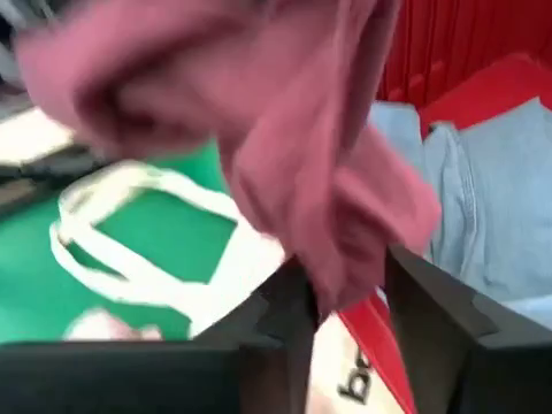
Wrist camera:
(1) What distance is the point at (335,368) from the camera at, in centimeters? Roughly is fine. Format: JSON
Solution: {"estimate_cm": 36}
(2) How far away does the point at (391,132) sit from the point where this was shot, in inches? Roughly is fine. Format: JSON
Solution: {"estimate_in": 16}
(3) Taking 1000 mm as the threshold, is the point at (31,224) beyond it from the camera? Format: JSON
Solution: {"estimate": false}
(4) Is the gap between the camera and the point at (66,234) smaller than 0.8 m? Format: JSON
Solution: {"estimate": true}
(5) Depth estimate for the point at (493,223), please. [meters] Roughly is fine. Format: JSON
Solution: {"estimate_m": 0.36}
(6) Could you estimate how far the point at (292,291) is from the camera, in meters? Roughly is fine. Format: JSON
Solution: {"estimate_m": 0.08}
